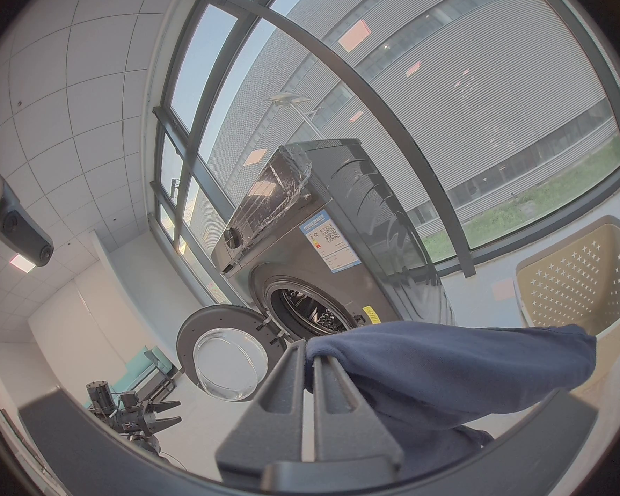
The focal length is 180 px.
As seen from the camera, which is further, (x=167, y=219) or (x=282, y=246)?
(x=167, y=219)

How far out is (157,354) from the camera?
2233 mm

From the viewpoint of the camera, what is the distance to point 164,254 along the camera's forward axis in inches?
137.54

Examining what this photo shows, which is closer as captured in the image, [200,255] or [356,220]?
[356,220]

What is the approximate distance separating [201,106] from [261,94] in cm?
72.7

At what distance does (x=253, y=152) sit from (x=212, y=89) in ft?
2.248

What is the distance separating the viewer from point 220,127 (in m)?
1.255

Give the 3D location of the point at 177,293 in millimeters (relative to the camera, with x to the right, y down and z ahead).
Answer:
(-2915, 1021, 3356)

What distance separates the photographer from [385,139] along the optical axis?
2.527 ft

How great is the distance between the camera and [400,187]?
0.867 m

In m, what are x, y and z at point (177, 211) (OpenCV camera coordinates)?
(-2.146, -0.600, 2.493)

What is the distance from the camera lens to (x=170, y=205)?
257.6cm

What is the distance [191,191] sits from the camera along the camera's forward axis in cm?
199.8

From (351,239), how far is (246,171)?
1.389 metres

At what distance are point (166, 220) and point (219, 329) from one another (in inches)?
147.18

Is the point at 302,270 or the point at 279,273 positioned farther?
the point at 279,273

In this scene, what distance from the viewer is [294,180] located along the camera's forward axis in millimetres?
277

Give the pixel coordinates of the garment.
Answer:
(450, 374)
